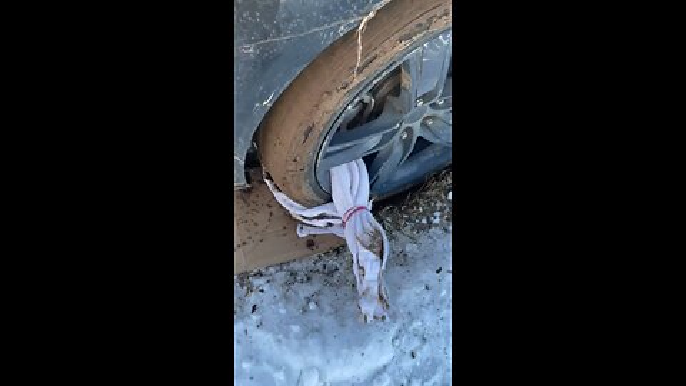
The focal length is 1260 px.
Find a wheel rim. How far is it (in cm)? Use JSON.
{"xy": [396, 122], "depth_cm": 262.6}
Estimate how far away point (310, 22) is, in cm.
224.8
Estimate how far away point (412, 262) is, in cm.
303.3
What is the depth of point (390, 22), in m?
2.307
